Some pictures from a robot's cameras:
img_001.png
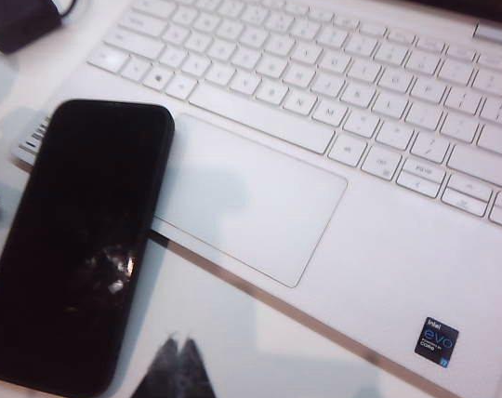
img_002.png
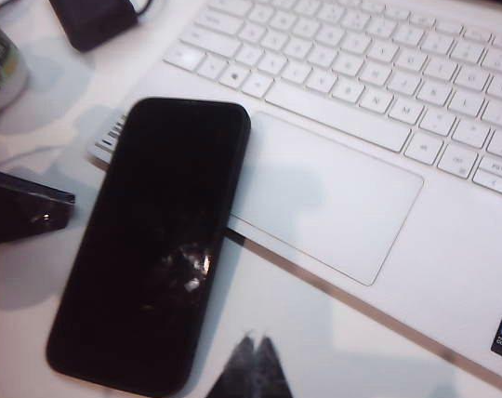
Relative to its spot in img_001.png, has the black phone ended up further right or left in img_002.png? right
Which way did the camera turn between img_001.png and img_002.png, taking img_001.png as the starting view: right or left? left
